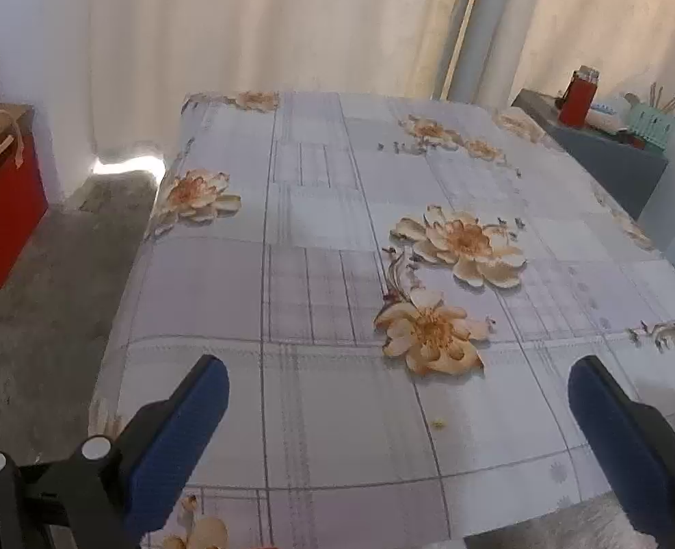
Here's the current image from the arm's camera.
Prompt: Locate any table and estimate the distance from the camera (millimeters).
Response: column 325, row 334, 288 millimeters

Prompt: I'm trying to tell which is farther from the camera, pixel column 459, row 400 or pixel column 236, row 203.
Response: Pixel column 236, row 203

